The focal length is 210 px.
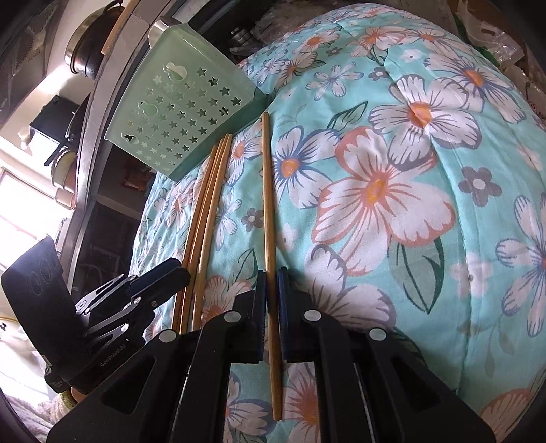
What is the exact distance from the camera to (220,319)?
0.256ft

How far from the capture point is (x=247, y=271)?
130mm

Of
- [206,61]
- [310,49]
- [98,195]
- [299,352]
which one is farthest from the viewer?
[98,195]

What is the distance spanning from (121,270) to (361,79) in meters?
1.66

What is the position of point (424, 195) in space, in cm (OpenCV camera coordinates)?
(6.3, -1.2, 6.9)

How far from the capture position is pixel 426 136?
73mm

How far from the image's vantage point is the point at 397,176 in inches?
3.16

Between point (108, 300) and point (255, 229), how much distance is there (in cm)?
14.9

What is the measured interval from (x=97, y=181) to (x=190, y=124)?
0.84m

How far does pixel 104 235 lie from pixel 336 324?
163.0cm

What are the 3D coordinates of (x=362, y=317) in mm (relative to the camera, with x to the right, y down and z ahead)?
(37, 37, 74)

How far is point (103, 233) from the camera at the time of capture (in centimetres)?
114.9

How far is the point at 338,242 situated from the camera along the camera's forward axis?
0.09 meters

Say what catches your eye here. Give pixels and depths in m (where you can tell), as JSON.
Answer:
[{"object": "holder", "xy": [180, 112], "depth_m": 0.192}, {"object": "pot", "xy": [85, 44]}]

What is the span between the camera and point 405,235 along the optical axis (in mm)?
71

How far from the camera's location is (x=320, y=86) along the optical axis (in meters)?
0.14

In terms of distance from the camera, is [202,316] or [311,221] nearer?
[311,221]

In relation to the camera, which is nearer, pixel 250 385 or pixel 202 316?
pixel 250 385
